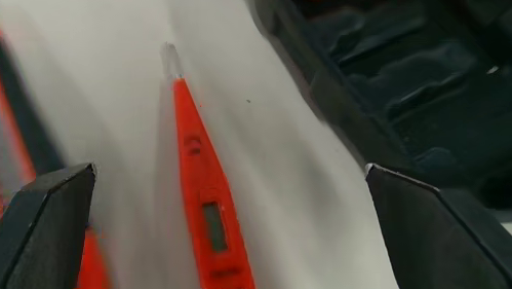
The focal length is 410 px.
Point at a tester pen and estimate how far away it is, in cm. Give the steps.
Pixel: (209, 228)
Opposite edges: (185, 214), (233, 203)
Apparent span = √((233 - 185)² + (214 - 203)²) = 49 px
True span ≈ 1.7 cm
Depth = focal length × true span / apparent span = 410 × 1.7 / 49 = 14.2 cm
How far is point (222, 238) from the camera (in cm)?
13.3
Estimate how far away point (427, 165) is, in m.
0.146
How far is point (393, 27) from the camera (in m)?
0.161
